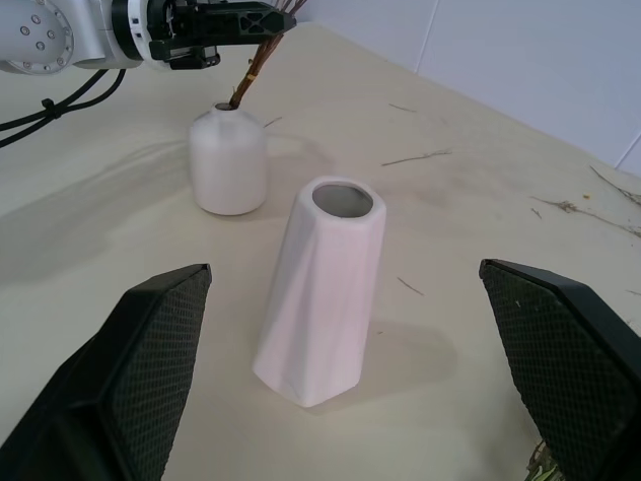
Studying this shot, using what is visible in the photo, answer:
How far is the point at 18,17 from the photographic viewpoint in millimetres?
268

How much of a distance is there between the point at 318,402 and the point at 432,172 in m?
0.352

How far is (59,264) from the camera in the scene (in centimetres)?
31.1

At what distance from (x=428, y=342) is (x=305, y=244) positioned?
168 millimetres

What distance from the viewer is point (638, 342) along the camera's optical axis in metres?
0.063

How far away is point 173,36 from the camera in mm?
304

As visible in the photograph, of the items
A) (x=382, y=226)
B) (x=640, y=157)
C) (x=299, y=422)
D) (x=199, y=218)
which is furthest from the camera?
(x=640, y=157)

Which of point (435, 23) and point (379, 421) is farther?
point (435, 23)

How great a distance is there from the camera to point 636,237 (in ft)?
1.561

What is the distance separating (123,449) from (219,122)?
314 millimetres

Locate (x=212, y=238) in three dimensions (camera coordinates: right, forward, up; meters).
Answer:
(-0.097, 0.360, 0.002)

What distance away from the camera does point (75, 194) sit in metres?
0.371

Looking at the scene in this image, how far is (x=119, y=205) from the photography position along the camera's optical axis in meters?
0.370

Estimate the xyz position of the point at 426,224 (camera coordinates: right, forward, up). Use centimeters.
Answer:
(11.3, 42.9, 1.7)

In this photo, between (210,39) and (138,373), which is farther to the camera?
(210,39)

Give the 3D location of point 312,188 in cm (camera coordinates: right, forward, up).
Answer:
(-0.4, 20.0, 2.6)

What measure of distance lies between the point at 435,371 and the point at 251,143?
0.235 meters

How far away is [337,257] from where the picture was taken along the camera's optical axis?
193 millimetres

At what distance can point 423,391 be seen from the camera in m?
0.281

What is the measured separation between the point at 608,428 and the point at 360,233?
0.132 meters

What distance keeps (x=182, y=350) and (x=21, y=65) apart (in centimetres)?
31.2

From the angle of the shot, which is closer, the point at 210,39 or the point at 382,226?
the point at 382,226

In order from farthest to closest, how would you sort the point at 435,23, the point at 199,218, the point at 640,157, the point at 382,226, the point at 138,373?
the point at 435,23 > the point at 640,157 > the point at 199,218 > the point at 382,226 > the point at 138,373
